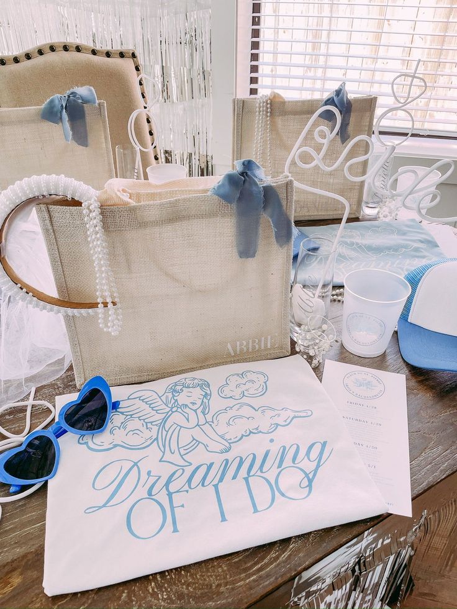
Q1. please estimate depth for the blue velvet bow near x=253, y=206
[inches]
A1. Estimated at 26.5 inches.

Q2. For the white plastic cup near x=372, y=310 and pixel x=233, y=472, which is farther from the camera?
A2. I'd go with the white plastic cup near x=372, y=310.

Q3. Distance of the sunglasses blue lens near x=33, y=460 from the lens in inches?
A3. That's 24.5 inches.

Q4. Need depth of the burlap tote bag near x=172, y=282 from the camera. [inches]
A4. Close to 27.4 inches.

